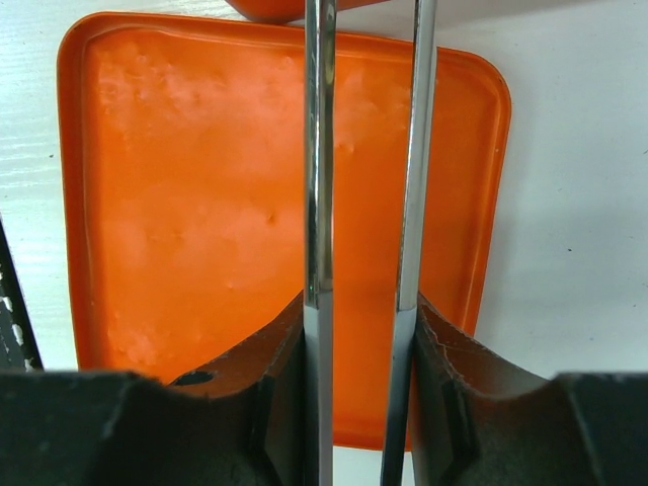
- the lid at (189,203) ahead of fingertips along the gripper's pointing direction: 58 mm
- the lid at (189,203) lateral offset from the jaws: left: 77 mm
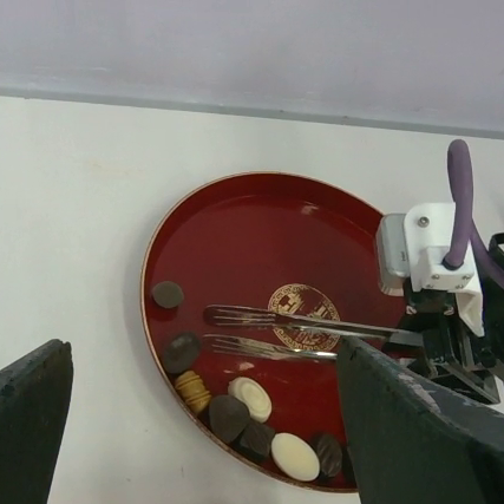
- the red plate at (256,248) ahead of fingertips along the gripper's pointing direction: 251 mm
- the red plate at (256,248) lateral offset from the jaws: right: 48 mm
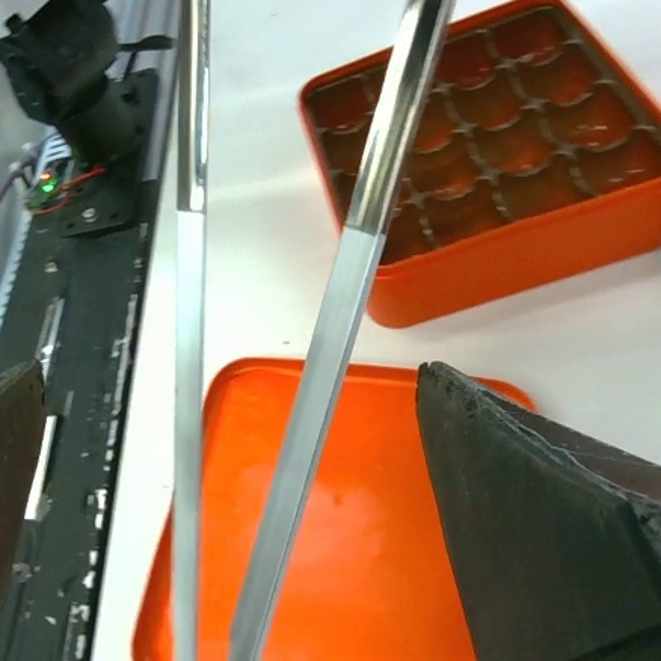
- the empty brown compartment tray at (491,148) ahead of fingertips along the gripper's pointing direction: 243 mm
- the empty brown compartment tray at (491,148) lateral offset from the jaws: right: 158 mm
